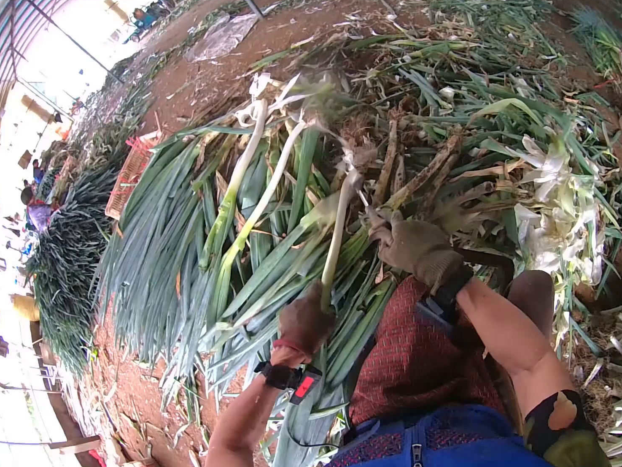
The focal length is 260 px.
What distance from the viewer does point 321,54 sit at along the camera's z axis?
1366 millimetres

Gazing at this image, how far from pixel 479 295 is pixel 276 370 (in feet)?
0.979

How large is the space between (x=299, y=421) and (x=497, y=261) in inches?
22.23

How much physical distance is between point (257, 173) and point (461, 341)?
580mm

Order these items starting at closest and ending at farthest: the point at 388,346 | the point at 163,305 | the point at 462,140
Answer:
the point at 388,346 < the point at 462,140 < the point at 163,305

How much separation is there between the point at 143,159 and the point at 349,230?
1.446m

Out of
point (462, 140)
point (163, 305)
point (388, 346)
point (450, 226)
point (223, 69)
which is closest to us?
point (388, 346)

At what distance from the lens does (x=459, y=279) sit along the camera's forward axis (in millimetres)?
297

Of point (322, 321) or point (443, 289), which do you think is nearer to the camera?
point (443, 289)

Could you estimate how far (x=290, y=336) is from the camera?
379 millimetres

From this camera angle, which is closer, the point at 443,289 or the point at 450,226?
the point at 443,289

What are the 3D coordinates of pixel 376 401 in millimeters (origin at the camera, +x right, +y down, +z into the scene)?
(103, 272, 348)

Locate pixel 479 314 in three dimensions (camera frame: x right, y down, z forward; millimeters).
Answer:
(219, 107, 276)

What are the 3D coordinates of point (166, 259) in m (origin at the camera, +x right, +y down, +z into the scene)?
(-0.384, 0.067, 0.610)

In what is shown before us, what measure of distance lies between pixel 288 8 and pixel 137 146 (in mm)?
1868

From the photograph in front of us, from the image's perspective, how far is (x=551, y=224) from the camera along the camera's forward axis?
1.450 feet

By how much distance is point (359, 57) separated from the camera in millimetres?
1233

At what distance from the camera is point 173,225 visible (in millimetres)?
640

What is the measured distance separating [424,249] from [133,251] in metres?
0.792

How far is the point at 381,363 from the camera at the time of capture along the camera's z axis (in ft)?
1.244

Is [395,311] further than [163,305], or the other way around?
[163,305]

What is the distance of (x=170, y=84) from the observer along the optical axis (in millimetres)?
2157

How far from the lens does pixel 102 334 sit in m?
1.317
